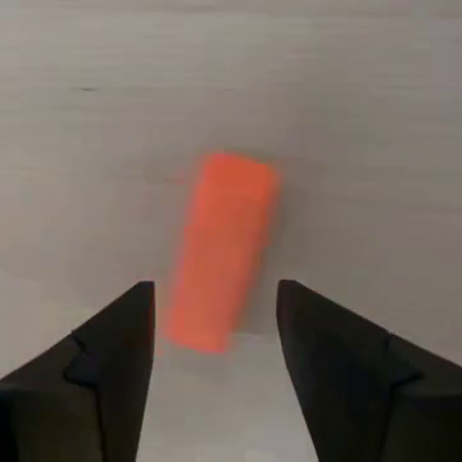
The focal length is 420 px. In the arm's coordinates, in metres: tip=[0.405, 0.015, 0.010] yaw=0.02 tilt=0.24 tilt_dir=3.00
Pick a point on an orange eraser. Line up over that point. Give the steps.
Orange eraser: at (236, 188)
Where the gripper would land: (230, 268)
Gap right in the image ≈ 0.000 m
Gap up in the image ≈ 0.025 m
Image right, in the arm's axes = (cos(yaw), sin(yaw)) = (cos(0.02), sin(0.02)) = (1.000, 0.020)
Image up, in the arm's axes = (-sin(yaw), cos(yaw)) = (-0.020, 1.000)
Move = gap right × image right + gap up × image up = 0.000 × (1.000, 0.020) + 0.025 × (-0.020, 1.000) = (-0.001, 0.025) m
Goal = tip + move = (0.405, 0.015) + (-0.001, 0.025) = (0.404, 0.040) m
Length of the move = √((-0.001)² + 0.025²) = 0.025 m
Lined up before the move (within 0.02 m)? 0.025 ≥ 0.02, so no
